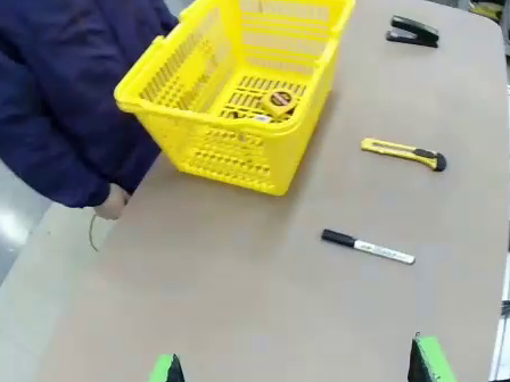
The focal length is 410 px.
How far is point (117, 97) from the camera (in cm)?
50.1
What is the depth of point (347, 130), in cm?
69.5
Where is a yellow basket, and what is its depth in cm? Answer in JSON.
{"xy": [237, 147], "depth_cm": 52.4}
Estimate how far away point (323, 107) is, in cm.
72.4
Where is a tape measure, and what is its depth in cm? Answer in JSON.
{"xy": [278, 102], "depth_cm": 70.3}
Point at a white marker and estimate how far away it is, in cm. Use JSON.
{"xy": [367, 247], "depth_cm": 57.4}
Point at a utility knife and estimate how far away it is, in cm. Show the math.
Pixel: (403, 155)
Endpoints: (362, 140), (447, 164)
Span in pixels = √((447 - 362)² + (164 - 140)²) = 88 px
Real span ≈ 14.8 cm
Depth = focal length × real span / span in pixels = 410 × 14.8 / 88 = 69.0 cm
